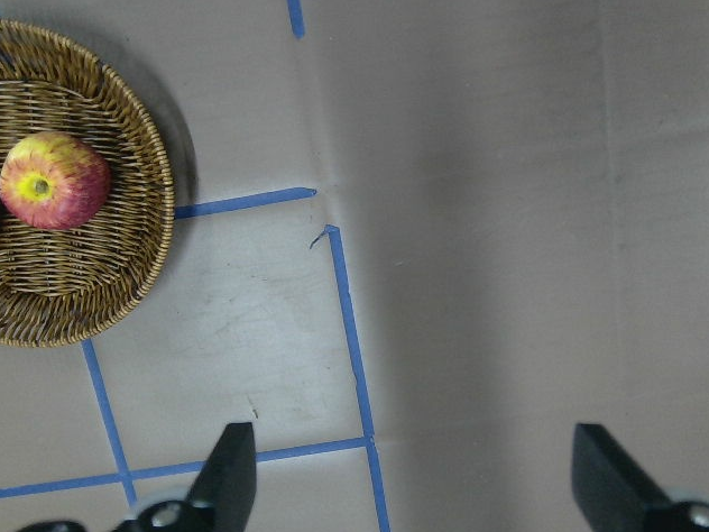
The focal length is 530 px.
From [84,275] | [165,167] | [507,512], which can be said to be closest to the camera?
[165,167]

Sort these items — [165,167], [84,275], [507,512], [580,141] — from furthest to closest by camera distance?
1. [507,512]
2. [84,275]
3. [580,141]
4. [165,167]

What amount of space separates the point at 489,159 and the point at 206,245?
0.804 feet

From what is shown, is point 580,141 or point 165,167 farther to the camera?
point 580,141

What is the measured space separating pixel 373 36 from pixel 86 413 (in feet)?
1.356

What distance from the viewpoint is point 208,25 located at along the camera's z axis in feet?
1.321

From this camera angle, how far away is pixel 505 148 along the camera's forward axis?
0.422m

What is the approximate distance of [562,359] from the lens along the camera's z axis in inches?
18.25

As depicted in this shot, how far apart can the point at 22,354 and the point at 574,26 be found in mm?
538

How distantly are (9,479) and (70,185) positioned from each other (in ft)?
1.038

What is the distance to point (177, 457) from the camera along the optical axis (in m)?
0.493

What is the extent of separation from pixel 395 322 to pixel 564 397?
172 mm

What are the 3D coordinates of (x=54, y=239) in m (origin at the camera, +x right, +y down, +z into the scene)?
(-0.249, -0.022, 0.440)

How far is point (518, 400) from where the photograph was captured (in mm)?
474

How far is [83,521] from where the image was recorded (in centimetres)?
51.1

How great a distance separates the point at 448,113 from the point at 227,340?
269 mm

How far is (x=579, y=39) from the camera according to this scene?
0.400m

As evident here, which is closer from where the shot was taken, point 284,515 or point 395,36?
point 395,36

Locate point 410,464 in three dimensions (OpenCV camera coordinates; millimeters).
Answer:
(52, 186, 490)

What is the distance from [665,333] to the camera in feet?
1.500

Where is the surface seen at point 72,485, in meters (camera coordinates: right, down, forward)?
(-0.269, 0.209, 0.502)

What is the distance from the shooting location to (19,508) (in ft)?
1.669
